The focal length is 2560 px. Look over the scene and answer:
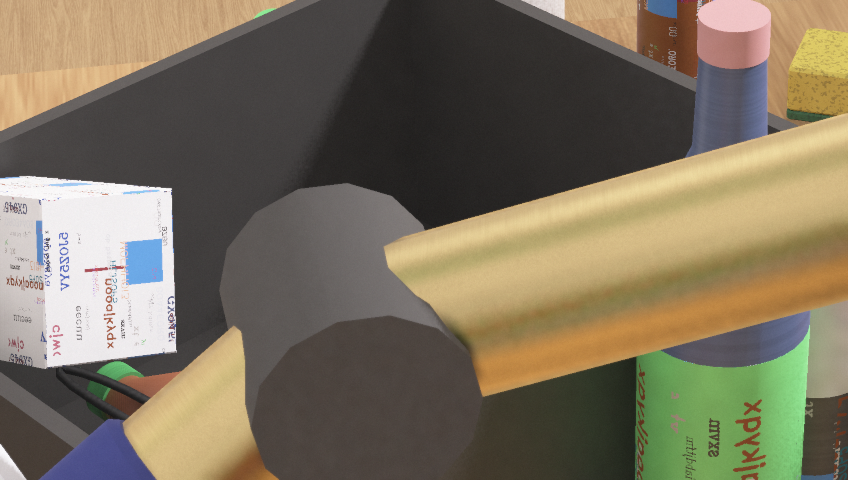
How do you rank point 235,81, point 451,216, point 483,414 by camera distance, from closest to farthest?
1. point 483,414
2. point 235,81
3. point 451,216

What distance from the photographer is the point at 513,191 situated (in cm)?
140.8

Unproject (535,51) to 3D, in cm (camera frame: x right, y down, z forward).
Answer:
(5.9, -9.9, 134.6)

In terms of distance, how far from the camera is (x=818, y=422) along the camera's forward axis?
1.194 meters

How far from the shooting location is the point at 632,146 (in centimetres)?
131.8

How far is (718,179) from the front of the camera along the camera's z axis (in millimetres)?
765

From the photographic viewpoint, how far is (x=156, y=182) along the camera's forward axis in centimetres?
132.9

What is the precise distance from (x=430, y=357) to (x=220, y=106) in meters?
0.588

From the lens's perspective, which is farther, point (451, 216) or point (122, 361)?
point (451, 216)

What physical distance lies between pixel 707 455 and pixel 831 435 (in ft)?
0.311

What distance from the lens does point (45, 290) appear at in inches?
44.04

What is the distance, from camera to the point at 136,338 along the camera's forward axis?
1.150m

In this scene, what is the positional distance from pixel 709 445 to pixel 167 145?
0.353m

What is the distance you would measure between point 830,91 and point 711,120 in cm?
50.5

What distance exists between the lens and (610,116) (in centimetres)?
132.1

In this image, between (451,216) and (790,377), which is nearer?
(790,377)

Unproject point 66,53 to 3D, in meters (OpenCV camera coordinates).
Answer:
(-0.465, -0.242, 3.329)

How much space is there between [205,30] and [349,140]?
197.9cm

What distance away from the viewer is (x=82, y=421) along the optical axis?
1332mm

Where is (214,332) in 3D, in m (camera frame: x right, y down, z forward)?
(-0.114, 0.050, 1.397)

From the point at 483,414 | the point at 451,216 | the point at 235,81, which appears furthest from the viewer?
the point at 451,216

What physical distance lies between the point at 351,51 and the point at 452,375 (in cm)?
63.5

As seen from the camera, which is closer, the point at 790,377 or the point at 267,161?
the point at 790,377
